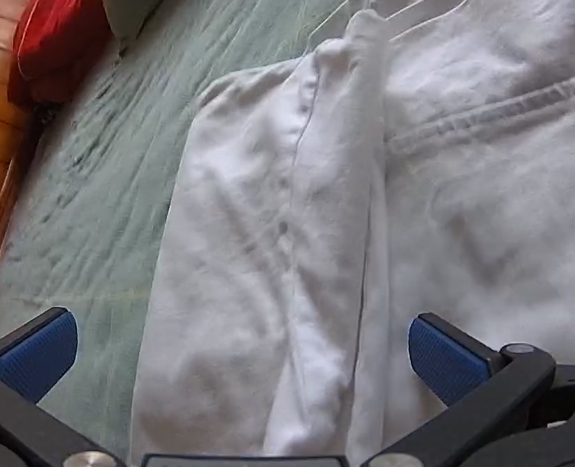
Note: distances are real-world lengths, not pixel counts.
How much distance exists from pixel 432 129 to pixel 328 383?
90mm

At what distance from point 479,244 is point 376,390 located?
0.05 m

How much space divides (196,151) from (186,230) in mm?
53

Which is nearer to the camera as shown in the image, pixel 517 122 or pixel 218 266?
pixel 517 122

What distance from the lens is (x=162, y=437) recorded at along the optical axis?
0.24 m

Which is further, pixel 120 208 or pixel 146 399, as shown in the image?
pixel 120 208

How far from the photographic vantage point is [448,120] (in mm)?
165

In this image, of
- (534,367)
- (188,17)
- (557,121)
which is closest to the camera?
(534,367)

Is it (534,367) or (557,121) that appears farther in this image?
(557,121)

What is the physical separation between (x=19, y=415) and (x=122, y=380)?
0.29m

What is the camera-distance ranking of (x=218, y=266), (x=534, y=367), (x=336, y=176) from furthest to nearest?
1. (x=218, y=266)
2. (x=336, y=176)
3. (x=534, y=367)

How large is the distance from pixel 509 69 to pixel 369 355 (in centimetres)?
10.0

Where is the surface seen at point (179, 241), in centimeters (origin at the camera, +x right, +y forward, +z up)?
(-5.9, 28.1, -0.5)

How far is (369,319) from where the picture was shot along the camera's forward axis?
0.514ft

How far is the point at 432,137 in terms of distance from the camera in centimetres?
16.9

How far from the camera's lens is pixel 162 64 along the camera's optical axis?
56.8 centimetres

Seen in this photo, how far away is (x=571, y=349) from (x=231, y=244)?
0.16 metres

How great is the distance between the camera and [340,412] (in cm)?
15.3

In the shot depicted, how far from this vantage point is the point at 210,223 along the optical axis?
0.26 meters

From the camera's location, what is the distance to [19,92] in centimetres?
123.2

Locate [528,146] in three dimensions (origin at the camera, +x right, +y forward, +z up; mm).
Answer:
(71, 140, 24)

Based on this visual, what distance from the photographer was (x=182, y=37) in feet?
1.78

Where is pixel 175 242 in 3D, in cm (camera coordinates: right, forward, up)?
(-6.2, 28.4, -0.5)
